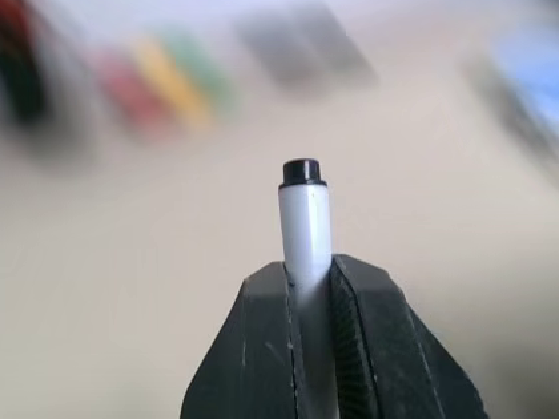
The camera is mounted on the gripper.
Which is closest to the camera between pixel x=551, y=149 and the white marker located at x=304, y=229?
white marker located at x=304, y=229
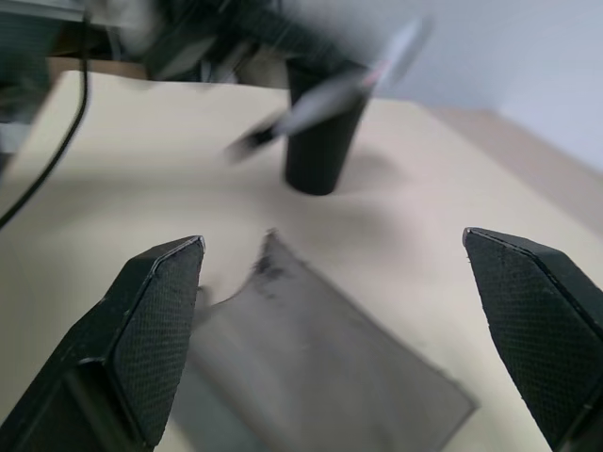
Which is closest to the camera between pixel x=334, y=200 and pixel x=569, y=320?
pixel x=569, y=320
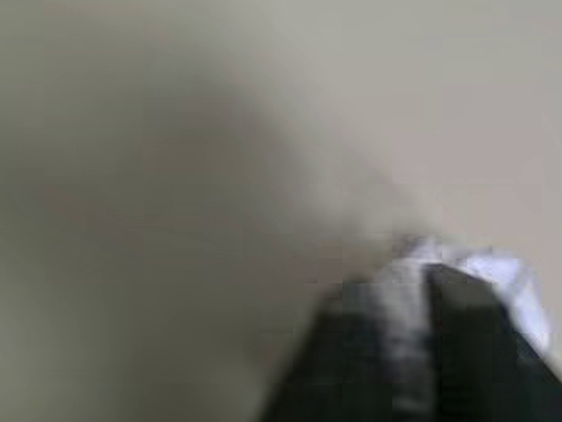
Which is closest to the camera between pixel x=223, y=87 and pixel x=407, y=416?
pixel x=407, y=416
